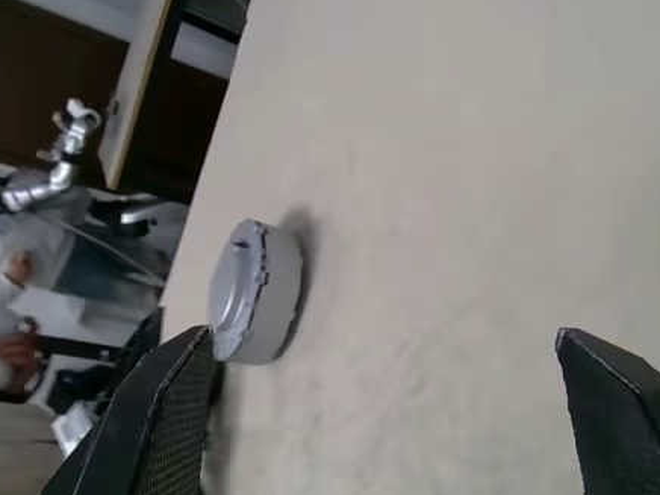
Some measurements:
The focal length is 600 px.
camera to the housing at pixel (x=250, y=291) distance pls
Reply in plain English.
The distance from the camera to the housing at pixel (x=250, y=291) is 338 mm.

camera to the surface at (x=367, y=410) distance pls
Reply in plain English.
The distance from the camera to the surface at (x=367, y=410) is 257 mm.

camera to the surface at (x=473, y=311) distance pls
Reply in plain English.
The distance from the camera to the surface at (x=473, y=311) is 210 mm.

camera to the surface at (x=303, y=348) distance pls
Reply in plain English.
The distance from the camera to the surface at (x=303, y=348) is 327 mm.

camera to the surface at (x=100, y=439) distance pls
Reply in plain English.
The distance from the camera to the surface at (x=100, y=439) is 73 mm.

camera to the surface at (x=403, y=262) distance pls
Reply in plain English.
The distance from the camera to the surface at (x=403, y=262) is 261 mm.

